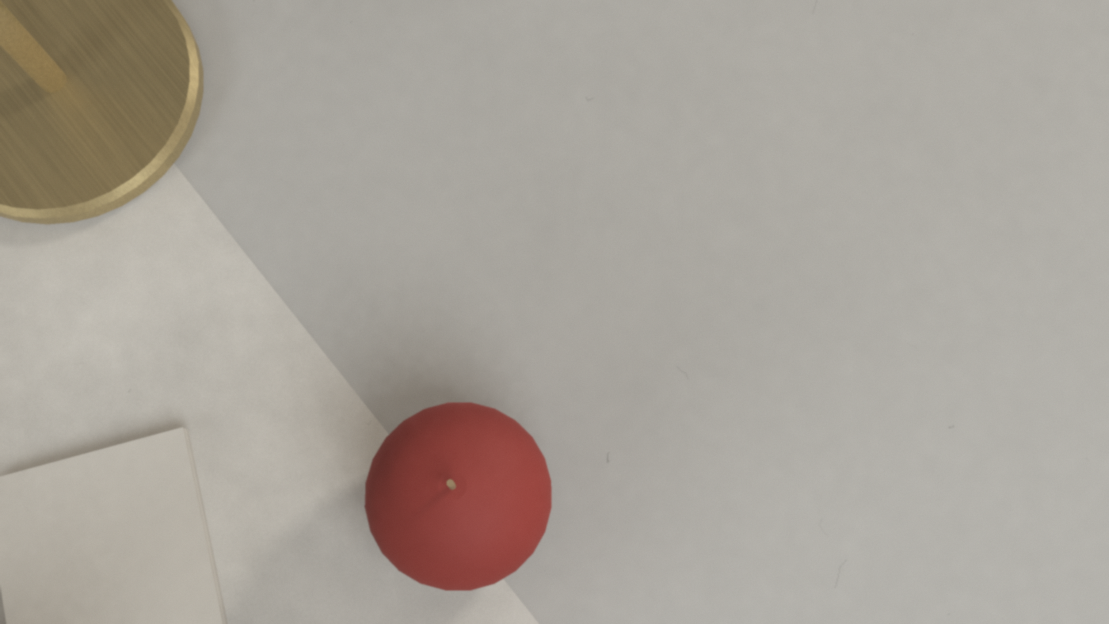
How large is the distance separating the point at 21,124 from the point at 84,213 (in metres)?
0.050

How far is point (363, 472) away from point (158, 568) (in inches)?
3.52

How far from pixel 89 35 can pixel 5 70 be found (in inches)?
1.57

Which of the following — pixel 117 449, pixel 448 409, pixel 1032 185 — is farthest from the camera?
pixel 1032 185

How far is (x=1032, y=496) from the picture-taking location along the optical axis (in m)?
0.489

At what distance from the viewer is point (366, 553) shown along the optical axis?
0.481m

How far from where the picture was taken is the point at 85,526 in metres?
0.474

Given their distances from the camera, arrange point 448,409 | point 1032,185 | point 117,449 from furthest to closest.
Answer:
point 1032,185 > point 117,449 > point 448,409

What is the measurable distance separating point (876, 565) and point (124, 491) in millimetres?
310

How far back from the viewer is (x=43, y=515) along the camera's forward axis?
0.475 meters

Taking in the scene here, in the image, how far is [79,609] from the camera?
1.529 feet

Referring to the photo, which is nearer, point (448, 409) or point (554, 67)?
point (448, 409)

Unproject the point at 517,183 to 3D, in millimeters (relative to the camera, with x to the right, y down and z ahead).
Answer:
(-16, -58, 523)

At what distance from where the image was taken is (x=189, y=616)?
466mm

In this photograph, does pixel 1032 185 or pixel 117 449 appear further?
pixel 1032 185

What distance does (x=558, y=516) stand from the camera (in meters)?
0.485

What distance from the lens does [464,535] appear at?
1.380 feet

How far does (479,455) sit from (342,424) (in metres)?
0.092

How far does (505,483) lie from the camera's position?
1.398 feet

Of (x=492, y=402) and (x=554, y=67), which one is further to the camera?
(x=554, y=67)

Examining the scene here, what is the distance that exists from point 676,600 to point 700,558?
20 millimetres

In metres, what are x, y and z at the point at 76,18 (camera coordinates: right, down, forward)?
(-0.215, -0.132, 0.526)

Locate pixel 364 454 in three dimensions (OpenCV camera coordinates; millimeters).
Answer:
(-80, 60, 491)
